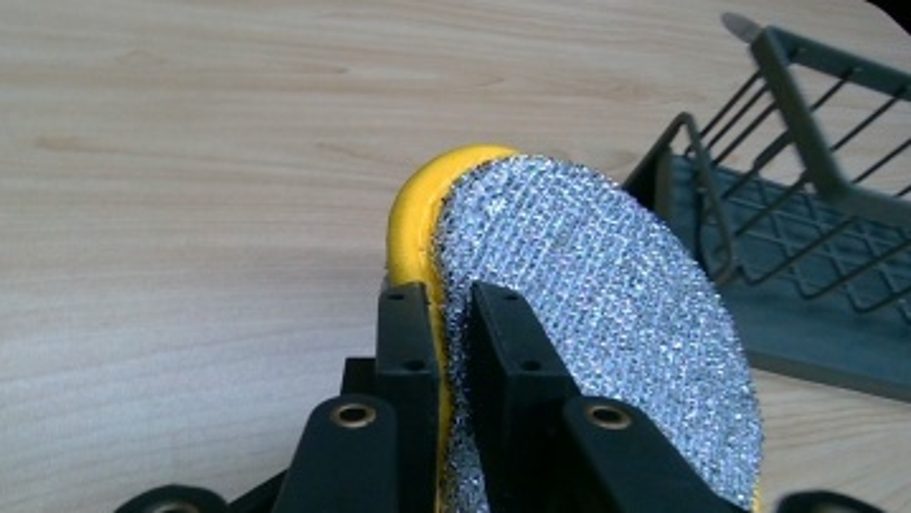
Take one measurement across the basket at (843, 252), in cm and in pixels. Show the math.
Real size ≈ 14.7 cm
Edges: (777, 29), (777, 369)
Size in the image = 369 - 29 = 340 px
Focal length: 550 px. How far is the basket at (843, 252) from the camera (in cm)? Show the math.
Distance = focal length · real size / size in the image = 550 · 14.7 / 340 = 23.8 cm
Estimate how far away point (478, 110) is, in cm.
31.2
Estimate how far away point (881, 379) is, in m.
0.258
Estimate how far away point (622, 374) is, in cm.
11.7
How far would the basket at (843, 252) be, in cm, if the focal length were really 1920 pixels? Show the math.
Distance = focal length · real size / size in the image = 1920 · 14.7 / 340 = 83.0 cm
